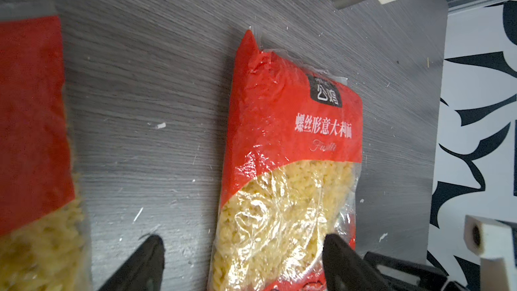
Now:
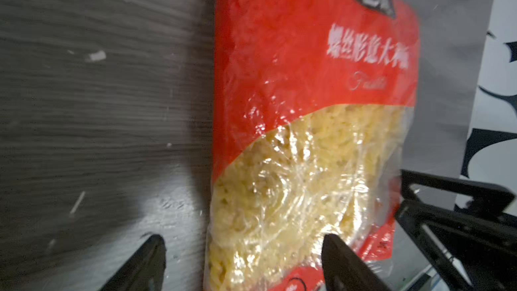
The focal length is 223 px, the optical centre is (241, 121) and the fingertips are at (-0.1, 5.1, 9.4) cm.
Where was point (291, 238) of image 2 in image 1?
[272, 254]
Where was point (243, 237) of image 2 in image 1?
[239, 247]
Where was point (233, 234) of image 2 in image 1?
[231, 245]
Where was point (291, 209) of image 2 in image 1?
[271, 230]
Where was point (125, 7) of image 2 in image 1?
[179, 98]
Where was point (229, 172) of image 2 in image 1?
[232, 201]
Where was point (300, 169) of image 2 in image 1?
[278, 201]
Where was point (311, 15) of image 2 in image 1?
[285, 108]
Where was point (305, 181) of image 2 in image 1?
[282, 211]
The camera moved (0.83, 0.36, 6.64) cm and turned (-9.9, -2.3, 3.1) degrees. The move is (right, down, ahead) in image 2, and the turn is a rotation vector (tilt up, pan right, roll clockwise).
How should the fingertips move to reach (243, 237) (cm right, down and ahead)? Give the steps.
In image 1: (239, 247)
Lens distortion: small, but non-square pixels can throw off triangulation
Depth by eye: about 11.1 cm
Right of the camera: about 0.1 cm
Down from the camera: about 5.4 cm
Offset = (right, down, depth) - fingertips = (0.1, 5.4, 11.1) - (-0.1, 5.1, 9.4) = (0.2, 0.3, 1.7) cm
Would closing now pinch that exact spot? maybe
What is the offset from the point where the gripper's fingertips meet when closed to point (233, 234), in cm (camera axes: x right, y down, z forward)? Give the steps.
In image 1: (231, 245)
Lens distortion: small, but non-square pixels can throw off triangulation
Depth by eye: about 10.9 cm
Right of the camera: about -0.4 cm
Down from the camera: about 5.2 cm
Offset = (right, down, depth) - fingertips = (-0.4, 5.2, 10.9) - (-0.1, 5.1, 9.4) = (-0.3, 0.1, 1.5) cm
Would closing now pinch that exact spot? maybe
